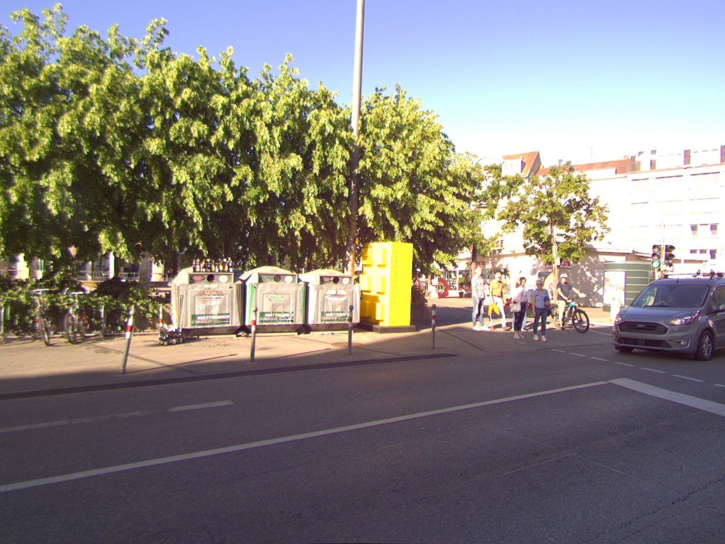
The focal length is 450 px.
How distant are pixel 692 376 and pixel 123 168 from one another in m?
12.2

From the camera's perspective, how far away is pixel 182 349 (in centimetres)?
931

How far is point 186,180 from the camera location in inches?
401

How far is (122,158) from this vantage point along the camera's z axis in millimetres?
10038

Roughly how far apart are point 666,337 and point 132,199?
12.5m

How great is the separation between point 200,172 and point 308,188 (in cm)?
272

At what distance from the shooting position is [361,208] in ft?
41.9

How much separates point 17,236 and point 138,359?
13.7 ft

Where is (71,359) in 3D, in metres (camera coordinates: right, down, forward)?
(-5.32, 1.53, 8.10)

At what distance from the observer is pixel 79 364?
7.63 m

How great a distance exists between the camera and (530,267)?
32.2 meters

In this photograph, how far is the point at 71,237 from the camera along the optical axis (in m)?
10.2

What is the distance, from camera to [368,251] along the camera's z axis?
13.1 metres

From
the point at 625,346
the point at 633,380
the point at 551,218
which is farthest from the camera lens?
the point at 551,218

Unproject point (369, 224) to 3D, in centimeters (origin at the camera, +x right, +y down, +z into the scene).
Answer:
(21, -135, 1333)

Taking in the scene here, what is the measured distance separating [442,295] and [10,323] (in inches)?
1331

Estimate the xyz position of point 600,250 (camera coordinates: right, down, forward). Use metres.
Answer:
(16.09, -1.38, 30.34)

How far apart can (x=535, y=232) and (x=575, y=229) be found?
1.98 m

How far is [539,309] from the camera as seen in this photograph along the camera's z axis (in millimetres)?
12595

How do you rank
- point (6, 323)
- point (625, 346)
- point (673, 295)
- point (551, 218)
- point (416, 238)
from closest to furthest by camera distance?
point (6, 323)
point (625, 346)
point (673, 295)
point (416, 238)
point (551, 218)

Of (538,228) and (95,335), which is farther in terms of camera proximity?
(538,228)

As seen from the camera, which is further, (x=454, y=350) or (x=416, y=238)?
(x=416, y=238)

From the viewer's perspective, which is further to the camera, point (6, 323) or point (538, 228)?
point (538, 228)
